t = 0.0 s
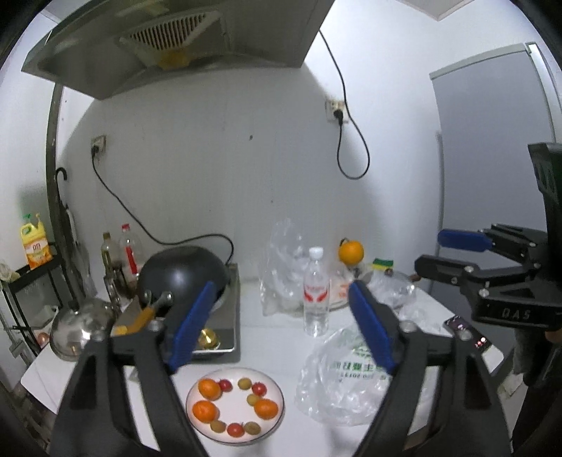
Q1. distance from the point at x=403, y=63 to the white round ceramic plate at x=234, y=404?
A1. 1.376 metres

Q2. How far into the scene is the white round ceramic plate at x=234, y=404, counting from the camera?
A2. 0.289 metres

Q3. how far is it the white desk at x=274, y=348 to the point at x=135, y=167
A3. 0.789 metres

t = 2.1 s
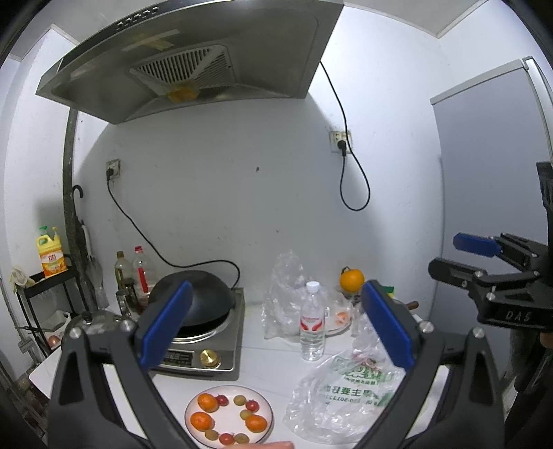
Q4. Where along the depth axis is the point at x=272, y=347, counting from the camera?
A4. 0.548 metres

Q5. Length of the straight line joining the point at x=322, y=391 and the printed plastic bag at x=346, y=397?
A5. 0.058 metres

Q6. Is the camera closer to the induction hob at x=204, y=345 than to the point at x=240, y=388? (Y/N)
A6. N

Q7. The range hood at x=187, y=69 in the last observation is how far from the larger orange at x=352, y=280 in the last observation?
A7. 0.912 metres

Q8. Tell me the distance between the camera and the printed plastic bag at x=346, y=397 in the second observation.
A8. 0.328 metres

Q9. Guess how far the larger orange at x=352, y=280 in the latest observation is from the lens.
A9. 0.717 metres

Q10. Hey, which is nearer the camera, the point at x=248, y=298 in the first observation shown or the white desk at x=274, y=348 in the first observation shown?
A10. the white desk at x=274, y=348 in the first observation shown

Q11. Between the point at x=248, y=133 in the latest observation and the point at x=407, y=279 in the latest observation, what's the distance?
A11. 0.961 metres

